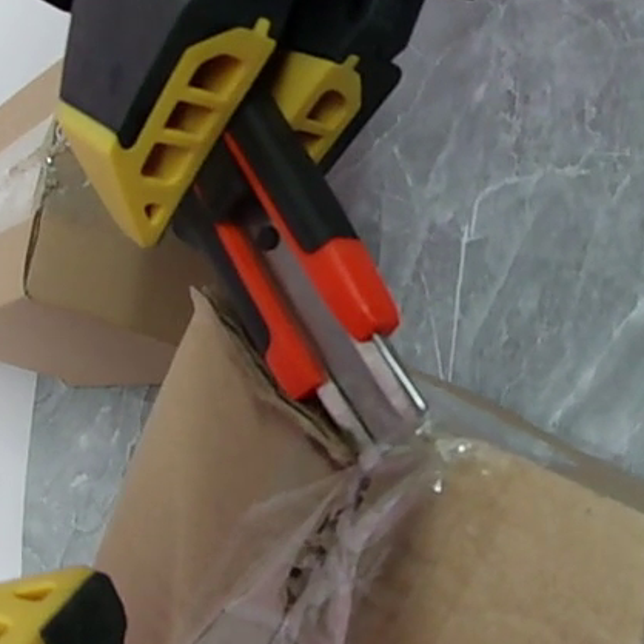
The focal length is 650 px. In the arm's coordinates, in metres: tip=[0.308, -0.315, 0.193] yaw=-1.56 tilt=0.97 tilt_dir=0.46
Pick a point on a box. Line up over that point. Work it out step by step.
Box: at (441, 589)
Where the gripper would land: (463, 596)
Offset right in the image ~ -0.004 m
Offset up in the image ~ 0.002 m
Image right, in the arm's axes = (cos(yaw), sin(yaw)) = (cos(-1.56), sin(-1.56)) = (0.011, -1.000)
Image up, in the arm's axes = (-sin(yaw), cos(yaw)) = (1.000, 0.011)
Move = offset right * image right + offset up * image up = -0.004 * (0.011, -1.000) + 0.002 * (1.000, 0.011) = (0.002, 0.004) m
New position = tip + move = (0.308, -0.315) + (0.002, 0.004) = (0.310, -0.311) m
Length of the move = sqrt(0.002**2 + 0.004**2) = 0.004 m
Already lined up (within 0.02 m)? 0.004 < 0.02, so yes
